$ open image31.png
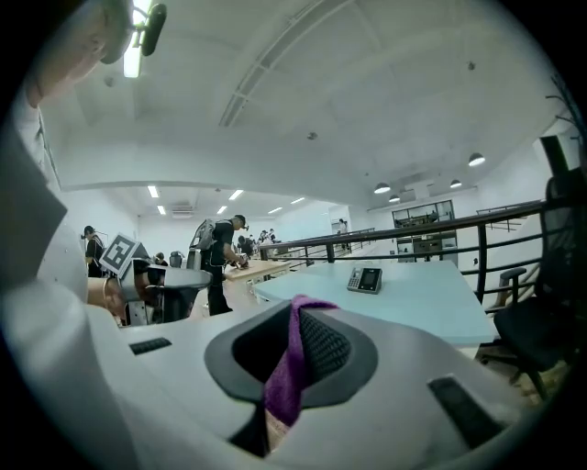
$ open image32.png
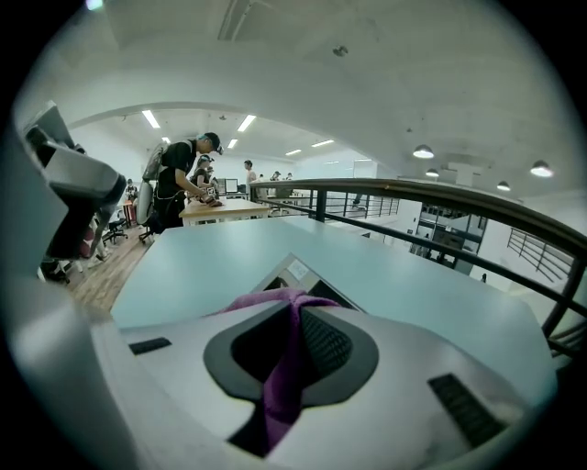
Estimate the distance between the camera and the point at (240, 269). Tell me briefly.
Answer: Around 1 ft.
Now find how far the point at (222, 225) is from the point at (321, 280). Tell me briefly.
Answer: Best guess: 2 ft.
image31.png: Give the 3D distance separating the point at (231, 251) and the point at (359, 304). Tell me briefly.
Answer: My estimate is 5 ft.
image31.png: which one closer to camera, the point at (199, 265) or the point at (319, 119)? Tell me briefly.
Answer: The point at (199, 265), by the look of it.
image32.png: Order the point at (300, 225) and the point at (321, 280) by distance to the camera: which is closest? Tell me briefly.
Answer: Going with the point at (321, 280).
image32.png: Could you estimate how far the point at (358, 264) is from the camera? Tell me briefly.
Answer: I'd say 1 ft.
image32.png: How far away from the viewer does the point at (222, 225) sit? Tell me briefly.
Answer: Around 2 ft.
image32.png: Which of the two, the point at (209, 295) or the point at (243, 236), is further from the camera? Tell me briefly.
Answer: It's the point at (243, 236).
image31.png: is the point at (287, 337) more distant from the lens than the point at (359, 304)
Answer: No
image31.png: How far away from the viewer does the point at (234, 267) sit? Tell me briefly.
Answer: About 6 ft from the camera.
